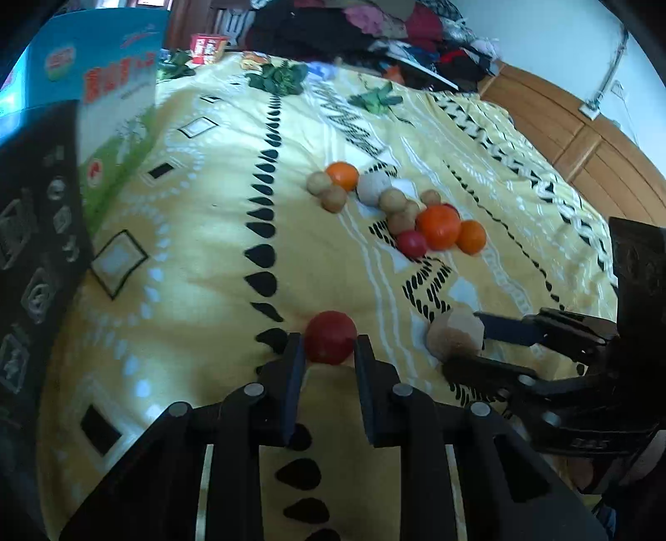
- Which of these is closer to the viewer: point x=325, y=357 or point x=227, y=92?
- point x=325, y=357
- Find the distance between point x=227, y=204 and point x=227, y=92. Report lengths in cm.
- 33.7 cm
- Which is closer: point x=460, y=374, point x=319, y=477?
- point x=319, y=477
